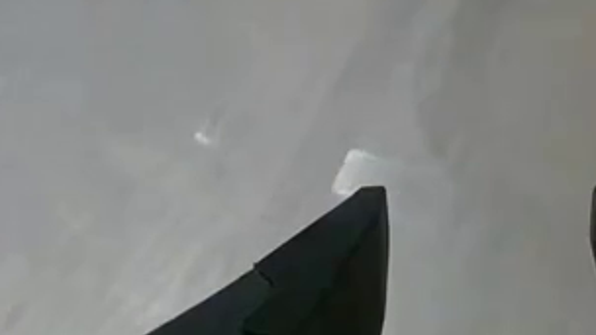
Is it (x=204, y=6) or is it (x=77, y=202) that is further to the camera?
(x=204, y=6)

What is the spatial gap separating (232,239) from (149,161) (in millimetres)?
61

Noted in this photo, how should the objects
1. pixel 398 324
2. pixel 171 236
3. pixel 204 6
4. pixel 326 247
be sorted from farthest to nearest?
pixel 204 6 → pixel 171 236 → pixel 398 324 → pixel 326 247

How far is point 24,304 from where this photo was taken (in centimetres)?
30.4

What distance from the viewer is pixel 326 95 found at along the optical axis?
364 millimetres

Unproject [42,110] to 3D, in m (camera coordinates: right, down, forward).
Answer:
(-0.128, -0.030, 0.357)

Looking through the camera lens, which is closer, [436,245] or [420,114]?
[436,245]

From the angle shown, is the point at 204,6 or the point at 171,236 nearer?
the point at 171,236

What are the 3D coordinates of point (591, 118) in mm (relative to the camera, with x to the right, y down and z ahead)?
(175, -28, 355)

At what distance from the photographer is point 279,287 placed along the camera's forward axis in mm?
74

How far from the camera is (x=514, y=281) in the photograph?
0.997 ft

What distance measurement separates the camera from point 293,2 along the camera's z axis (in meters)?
0.402

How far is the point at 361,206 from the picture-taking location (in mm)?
99

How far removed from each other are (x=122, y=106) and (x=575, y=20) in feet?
0.942

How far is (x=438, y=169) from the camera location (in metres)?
0.338

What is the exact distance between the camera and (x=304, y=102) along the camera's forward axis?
0.360 metres

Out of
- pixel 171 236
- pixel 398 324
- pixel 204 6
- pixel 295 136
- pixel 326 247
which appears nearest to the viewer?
pixel 326 247

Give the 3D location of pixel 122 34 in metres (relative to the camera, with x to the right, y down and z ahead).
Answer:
(-0.098, -0.077, 0.386)

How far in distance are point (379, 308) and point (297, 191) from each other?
235 mm

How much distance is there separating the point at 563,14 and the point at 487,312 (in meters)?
0.222

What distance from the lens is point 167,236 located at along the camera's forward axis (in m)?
0.320

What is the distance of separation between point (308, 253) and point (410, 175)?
26.1 cm

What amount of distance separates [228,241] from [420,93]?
137mm
